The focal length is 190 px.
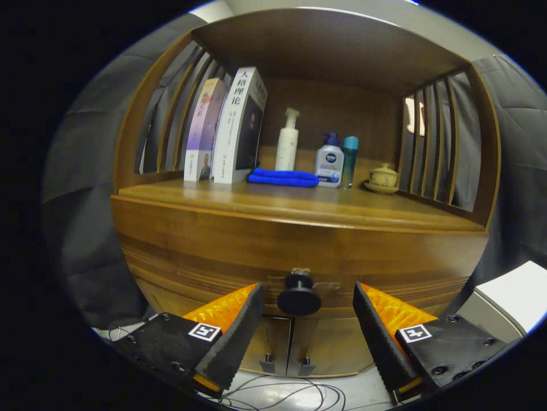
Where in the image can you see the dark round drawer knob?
[299, 294]

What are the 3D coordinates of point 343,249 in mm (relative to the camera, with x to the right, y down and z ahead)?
(65, 48, 164)

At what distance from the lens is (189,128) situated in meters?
0.352

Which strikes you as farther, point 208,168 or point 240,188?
point 208,168

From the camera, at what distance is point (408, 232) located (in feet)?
0.492

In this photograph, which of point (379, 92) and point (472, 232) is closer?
point (472, 232)

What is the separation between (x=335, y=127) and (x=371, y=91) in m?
0.202

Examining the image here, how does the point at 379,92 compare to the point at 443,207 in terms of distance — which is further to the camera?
the point at 379,92

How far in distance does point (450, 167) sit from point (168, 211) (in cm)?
44.3

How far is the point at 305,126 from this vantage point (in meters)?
0.482

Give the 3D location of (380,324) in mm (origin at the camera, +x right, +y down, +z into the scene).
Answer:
(52, 73, 67)

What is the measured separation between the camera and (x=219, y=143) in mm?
304

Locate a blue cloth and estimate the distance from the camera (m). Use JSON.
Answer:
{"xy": [283, 178], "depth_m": 0.350}

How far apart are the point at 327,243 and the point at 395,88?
22.21 inches

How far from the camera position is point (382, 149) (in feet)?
1.514

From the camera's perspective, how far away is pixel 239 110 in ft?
0.948

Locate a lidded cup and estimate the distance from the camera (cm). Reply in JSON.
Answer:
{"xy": [383, 178], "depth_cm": 37.7}

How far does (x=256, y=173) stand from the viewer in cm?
35.2

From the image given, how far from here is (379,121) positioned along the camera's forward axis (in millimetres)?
442

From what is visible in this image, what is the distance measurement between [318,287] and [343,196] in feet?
0.590

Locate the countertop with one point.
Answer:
[287, 202]
